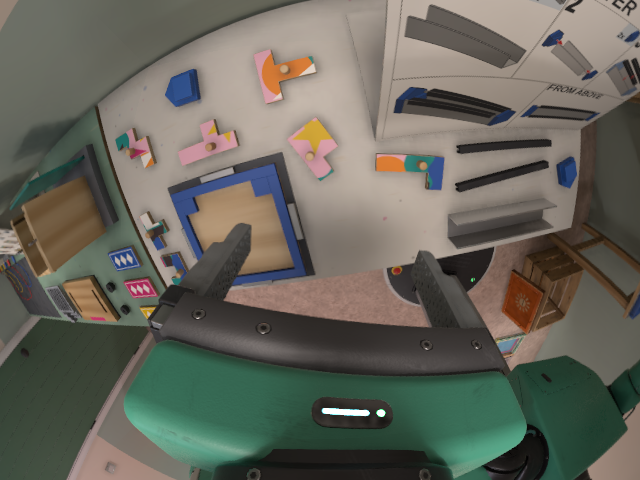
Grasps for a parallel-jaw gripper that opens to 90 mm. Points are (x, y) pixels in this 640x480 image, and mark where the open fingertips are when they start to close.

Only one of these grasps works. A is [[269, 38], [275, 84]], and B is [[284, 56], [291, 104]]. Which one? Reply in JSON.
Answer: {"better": "B", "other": "slips"}

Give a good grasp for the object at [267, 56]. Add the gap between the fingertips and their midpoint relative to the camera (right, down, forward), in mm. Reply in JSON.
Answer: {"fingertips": [[254, 76], [319, 70]], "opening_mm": 90, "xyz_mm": [-45, -224, 286]}

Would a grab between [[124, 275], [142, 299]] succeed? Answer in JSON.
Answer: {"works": true}

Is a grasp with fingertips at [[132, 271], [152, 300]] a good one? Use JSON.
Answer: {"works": true}

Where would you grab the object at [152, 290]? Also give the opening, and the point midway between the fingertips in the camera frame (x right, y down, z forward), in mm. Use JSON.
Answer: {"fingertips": [[133, 274], [148, 299]], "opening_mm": 72, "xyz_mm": [-420, 110, 484]}

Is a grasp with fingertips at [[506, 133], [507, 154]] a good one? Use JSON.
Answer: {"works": true}

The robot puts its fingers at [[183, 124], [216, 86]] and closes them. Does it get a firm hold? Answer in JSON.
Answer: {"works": false, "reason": "slips"}

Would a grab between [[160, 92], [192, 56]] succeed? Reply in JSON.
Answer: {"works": false, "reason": "slips"}

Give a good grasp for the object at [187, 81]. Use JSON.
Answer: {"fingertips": [[178, 113], [188, 64]]}

